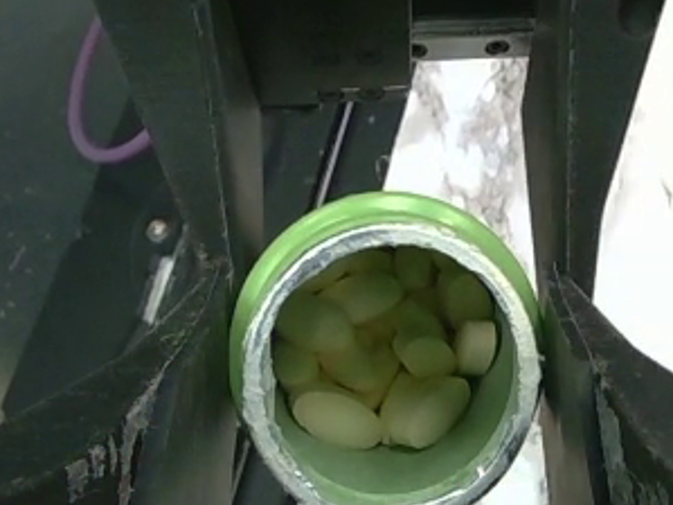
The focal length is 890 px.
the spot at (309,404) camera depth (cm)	13.3
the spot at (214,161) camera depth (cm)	16.2
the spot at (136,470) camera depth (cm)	8.9
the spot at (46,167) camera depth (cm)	51.5
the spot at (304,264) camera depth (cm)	12.1
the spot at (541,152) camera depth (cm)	17.8
